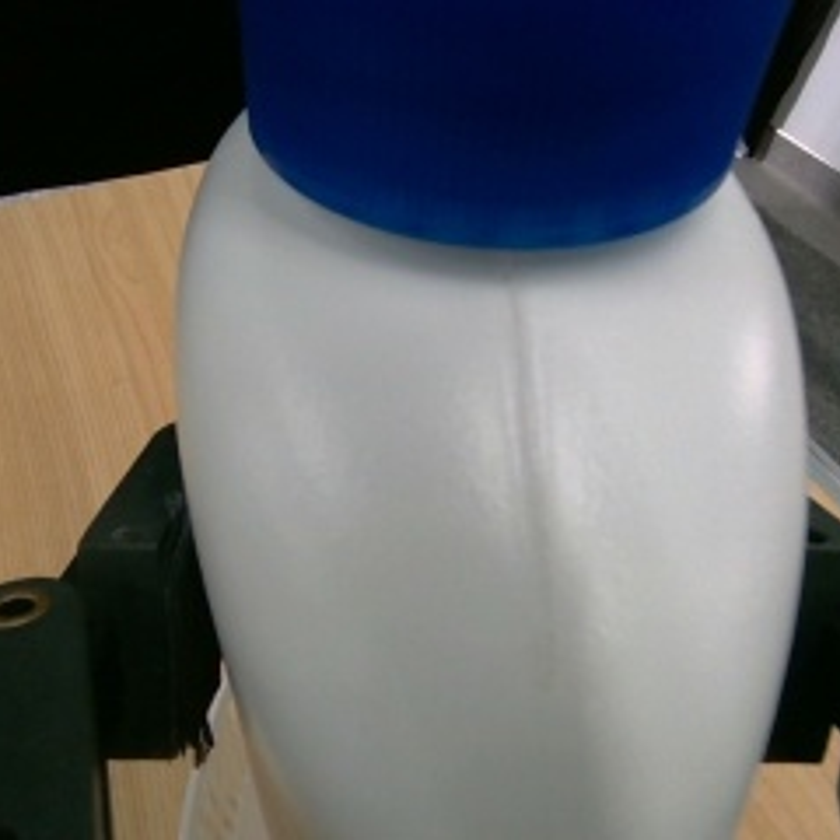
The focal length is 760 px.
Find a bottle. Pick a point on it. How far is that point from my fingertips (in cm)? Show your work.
Where the fingertips would meet: pixel (426, 463), depth ≈ 11.2 cm
Bottle: pixel (502, 488), depth ≈ 5.8 cm
Ahead = object depth - fingertip depth = 5.8 - 11.2 = -5.4 cm
Right of the fingertips ≈ 0.1 cm
Down from the fingertips ≈ -0.1 cm
Straight-line distance = √(ahead² + right² + down²) = √((-5.4)² + 0.1² + (-0.1)²) = 5.4 cm
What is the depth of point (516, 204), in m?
0.060
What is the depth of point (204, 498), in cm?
6.6
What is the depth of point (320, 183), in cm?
6.4
